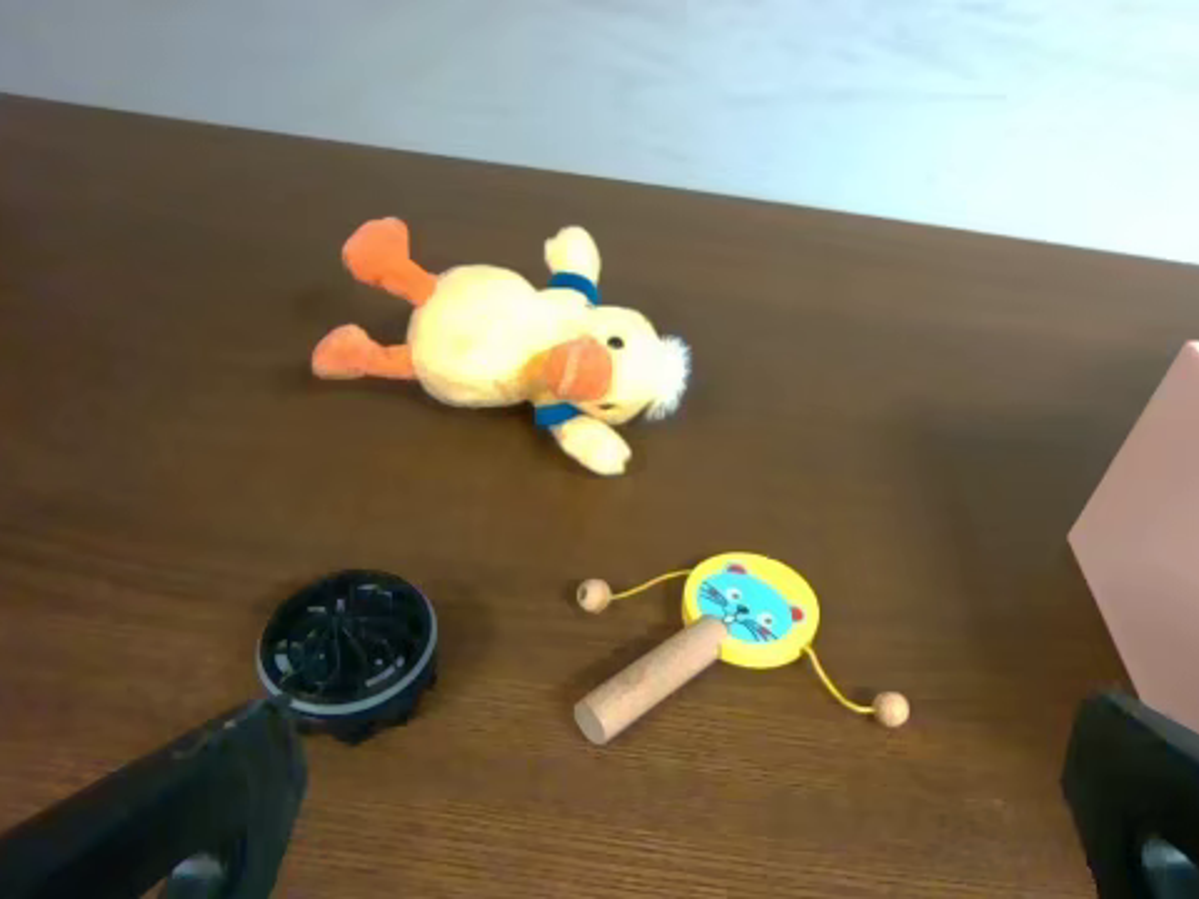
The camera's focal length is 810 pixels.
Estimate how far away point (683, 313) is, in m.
0.459
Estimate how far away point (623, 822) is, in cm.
23.4
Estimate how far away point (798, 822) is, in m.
0.241
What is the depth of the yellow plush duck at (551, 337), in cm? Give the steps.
Real span ~ 15.3 cm
Edge pixels: (347, 267), (685, 383)
Span in pixels = sqrt((685 - 347)**2 + (383 - 267)**2) = 357 px
Distance = focal length * real span / span in pixels = 810 * 15.3 / 357 = 34.7 cm
